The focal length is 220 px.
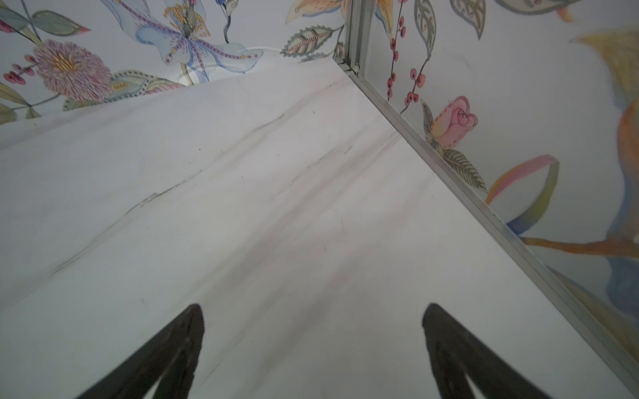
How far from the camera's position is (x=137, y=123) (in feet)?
1.018

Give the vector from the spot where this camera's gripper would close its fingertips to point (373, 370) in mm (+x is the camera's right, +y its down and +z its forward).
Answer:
(40, 57, 47)

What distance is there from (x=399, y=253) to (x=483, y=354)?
12.3 centimetres

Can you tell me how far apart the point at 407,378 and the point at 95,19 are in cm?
53.2

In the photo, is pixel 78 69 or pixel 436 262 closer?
pixel 436 262

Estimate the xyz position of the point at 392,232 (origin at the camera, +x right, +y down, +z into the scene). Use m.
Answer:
(0.072, 0.036, 0.197)

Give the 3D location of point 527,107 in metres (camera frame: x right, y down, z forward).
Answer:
(0.197, -0.070, 0.204)

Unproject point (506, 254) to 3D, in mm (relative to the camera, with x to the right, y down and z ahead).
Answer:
(159, 50, 181)

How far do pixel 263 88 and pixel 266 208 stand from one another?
21.7 cm

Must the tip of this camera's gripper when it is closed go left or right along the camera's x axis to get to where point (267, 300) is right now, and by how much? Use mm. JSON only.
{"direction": "left", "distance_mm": 32}

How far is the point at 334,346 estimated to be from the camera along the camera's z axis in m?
0.149

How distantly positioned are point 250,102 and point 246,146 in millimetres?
92

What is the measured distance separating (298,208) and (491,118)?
8.72 inches

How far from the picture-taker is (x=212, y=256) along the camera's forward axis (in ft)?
0.624

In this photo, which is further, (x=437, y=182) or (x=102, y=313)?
(x=437, y=182)

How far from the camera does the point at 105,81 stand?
0.366 meters

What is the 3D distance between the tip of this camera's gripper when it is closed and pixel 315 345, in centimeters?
7.4

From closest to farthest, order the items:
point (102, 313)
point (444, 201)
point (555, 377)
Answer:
point (555, 377)
point (102, 313)
point (444, 201)

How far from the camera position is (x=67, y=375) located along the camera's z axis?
14.5 centimetres

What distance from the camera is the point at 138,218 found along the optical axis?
8.49 inches

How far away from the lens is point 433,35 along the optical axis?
0.278 metres

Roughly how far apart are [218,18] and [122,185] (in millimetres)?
290

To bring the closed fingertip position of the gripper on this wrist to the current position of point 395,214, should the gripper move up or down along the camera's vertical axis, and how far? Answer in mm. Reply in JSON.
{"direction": "up", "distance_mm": 28}

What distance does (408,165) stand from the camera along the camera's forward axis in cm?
24.3

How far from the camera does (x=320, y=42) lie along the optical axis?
0.428 meters

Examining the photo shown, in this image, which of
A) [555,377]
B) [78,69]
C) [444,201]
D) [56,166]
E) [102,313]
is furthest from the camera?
[78,69]

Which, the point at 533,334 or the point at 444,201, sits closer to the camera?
the point at 533,334
